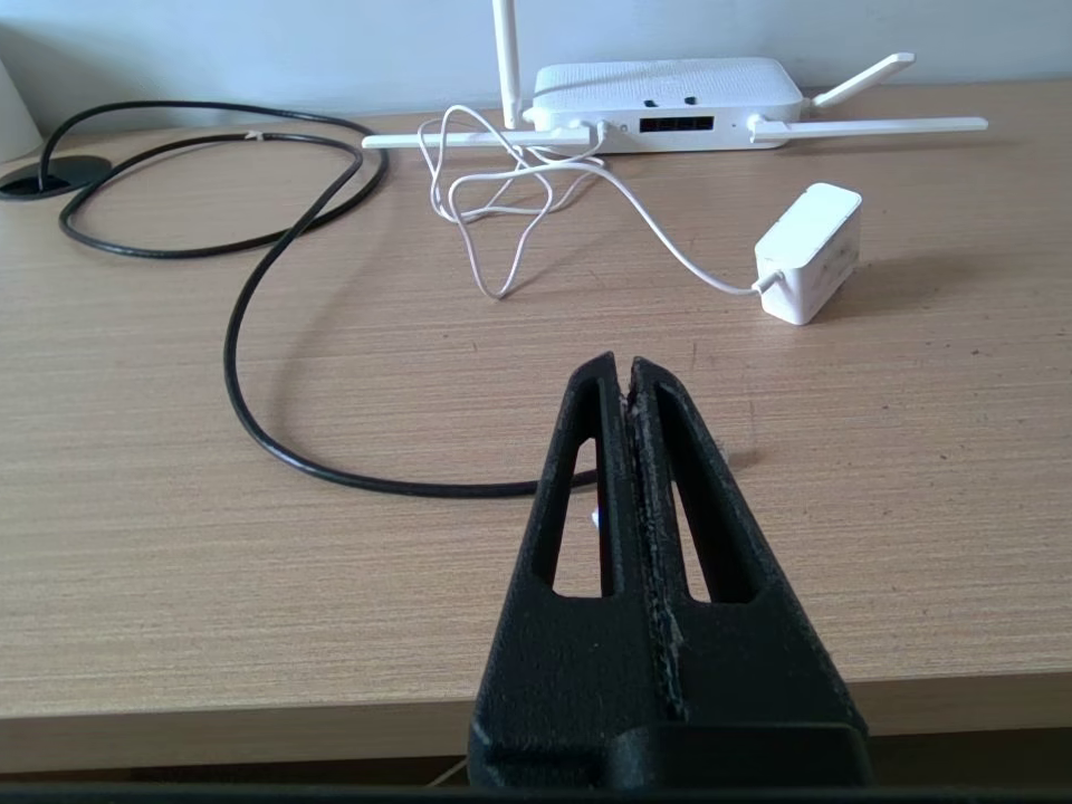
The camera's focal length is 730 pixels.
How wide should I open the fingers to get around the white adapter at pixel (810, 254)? 7.2 centimetres
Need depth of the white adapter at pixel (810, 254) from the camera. 35.2 centimetres
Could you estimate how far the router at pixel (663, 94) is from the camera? 57.4 centimetres
